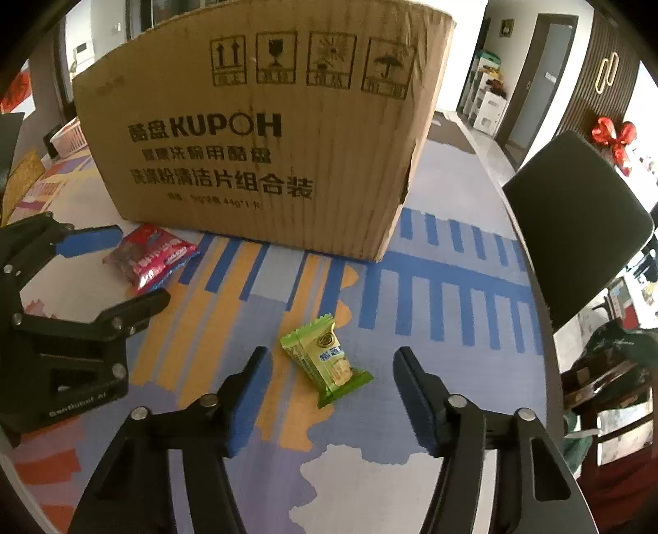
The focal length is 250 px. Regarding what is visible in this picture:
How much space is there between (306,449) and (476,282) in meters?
0.16

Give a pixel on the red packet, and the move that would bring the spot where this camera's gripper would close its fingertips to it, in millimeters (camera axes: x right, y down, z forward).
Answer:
(151, 256), offset (-121, -54, 7)

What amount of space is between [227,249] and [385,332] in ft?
0.39

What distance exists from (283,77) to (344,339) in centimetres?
13.2

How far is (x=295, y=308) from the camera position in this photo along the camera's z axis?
148mm

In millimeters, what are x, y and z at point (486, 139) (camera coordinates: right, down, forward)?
(1894, -1773, 2335)

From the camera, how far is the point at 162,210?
6.01 inches

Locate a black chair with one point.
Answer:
(576,222)

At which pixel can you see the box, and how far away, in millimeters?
[267, 143], 101 millimeters

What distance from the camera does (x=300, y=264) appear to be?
16.5 cm

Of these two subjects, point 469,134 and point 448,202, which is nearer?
point 448,202

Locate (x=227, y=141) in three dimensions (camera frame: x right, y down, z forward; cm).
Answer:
(-5.1, -6.8, 10.2)

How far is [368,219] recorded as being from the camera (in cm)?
13.2

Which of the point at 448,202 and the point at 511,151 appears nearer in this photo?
the point at 448,202

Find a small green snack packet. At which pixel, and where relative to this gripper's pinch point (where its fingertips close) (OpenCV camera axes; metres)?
(329,369), offset (-0.003, 0.005, -0.013)

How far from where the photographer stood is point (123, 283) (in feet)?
0.47

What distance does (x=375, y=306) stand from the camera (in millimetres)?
152

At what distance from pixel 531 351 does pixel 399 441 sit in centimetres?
12.1

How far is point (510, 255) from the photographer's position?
0.19m

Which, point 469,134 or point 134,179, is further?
point 469,134

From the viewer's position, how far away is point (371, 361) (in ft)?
0.44
